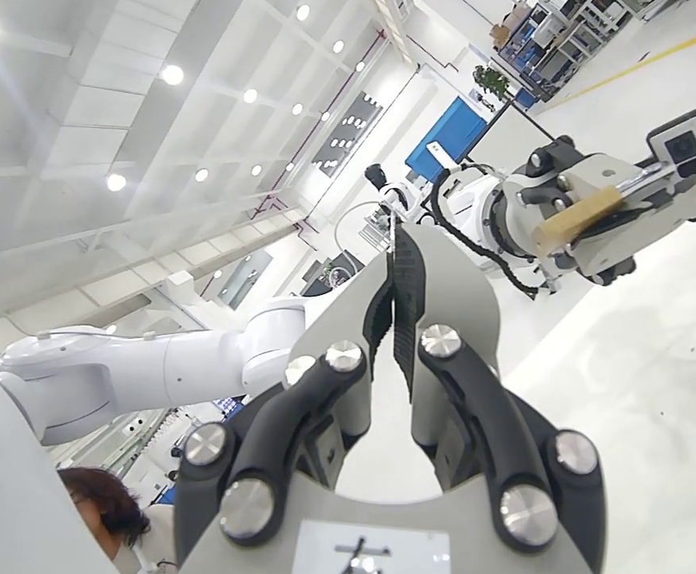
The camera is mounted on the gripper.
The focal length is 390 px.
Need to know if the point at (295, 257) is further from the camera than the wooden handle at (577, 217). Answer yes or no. yes
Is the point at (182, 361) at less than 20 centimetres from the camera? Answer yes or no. no
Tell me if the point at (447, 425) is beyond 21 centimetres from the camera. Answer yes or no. no
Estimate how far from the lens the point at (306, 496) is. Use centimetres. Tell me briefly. The point at (306, 496) sits 6.6 centimetres from the camera.
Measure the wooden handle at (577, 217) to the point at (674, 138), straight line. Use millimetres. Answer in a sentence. The segment joining the wooden handle at (577, 217) and the point at (674, 138) has a length of 143 millimetres.
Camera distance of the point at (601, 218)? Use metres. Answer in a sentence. In camera coordinates, the point at (601, 218) has a depth of 0.151 metres.
